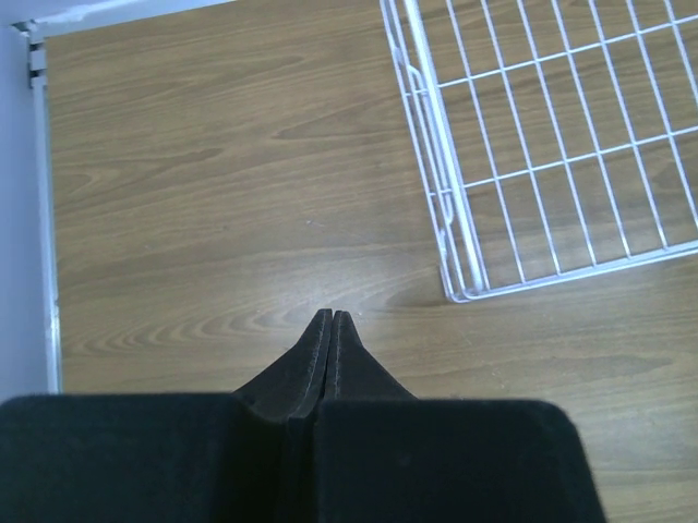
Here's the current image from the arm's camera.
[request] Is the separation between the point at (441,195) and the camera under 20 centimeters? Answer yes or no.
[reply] No
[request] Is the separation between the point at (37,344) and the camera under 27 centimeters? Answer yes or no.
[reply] No
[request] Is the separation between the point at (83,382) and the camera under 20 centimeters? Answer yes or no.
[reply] No
